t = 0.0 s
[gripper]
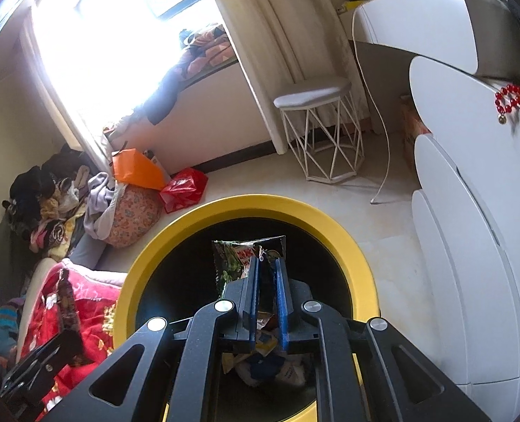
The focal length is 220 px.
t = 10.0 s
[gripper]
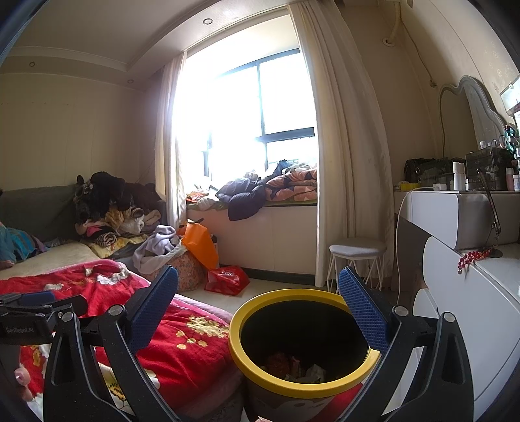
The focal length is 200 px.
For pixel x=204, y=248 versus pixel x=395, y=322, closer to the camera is pixel x=395, y=322.
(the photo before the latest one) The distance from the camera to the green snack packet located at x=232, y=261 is 14.6 centimeters.
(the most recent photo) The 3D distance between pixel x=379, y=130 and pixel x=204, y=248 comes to 160.9 centimeters.
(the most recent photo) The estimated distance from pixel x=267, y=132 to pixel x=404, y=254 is 197.0 centimeters.
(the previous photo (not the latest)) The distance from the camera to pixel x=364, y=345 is 6.1 centimeters.
